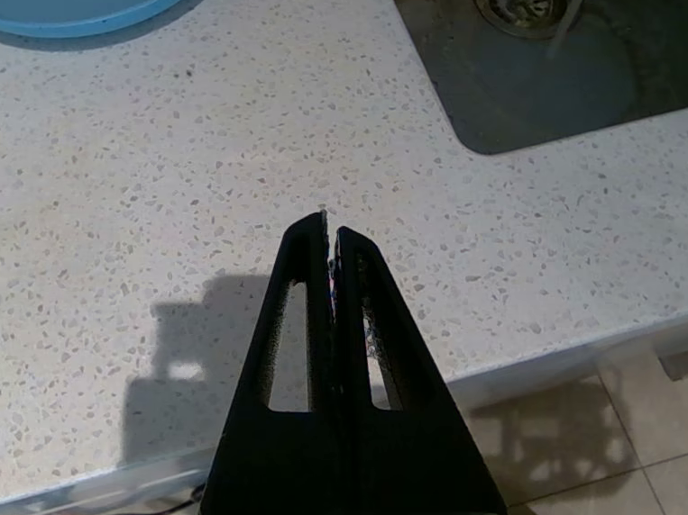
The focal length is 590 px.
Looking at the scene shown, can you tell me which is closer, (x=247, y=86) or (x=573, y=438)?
(x=247, y=86)

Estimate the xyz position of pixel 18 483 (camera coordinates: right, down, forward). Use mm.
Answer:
(-134, 94, 224)

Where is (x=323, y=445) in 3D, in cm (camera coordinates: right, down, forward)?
(-0.3, 2.6, 8.2)

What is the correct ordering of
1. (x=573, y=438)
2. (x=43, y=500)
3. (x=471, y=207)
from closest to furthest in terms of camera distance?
(x=43, y=500) → (x=471, y=207) → (x=573, y=438)

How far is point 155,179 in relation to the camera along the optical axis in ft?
0.931

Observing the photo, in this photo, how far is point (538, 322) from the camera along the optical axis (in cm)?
27.8

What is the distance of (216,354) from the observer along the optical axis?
256 mm

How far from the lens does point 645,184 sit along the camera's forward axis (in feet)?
1.026

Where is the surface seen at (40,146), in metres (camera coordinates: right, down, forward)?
(-0.156, -0.057, 0.284)

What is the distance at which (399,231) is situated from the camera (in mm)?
287

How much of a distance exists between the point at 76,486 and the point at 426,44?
0.957ft

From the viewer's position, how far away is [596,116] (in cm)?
34.0

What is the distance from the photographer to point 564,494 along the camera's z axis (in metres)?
0.988

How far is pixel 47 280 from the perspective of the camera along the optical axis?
258 mm

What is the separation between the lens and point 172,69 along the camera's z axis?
1.021ft

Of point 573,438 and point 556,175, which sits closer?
point 556,175

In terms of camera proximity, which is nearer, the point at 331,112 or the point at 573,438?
the point at 331,112

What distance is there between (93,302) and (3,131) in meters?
0.110

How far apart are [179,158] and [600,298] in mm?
211

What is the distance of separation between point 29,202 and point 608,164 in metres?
0.291

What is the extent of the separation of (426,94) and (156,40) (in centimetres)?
15.2

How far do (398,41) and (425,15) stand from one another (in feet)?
0.112

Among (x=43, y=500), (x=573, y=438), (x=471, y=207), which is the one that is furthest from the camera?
(x=573, y=438)
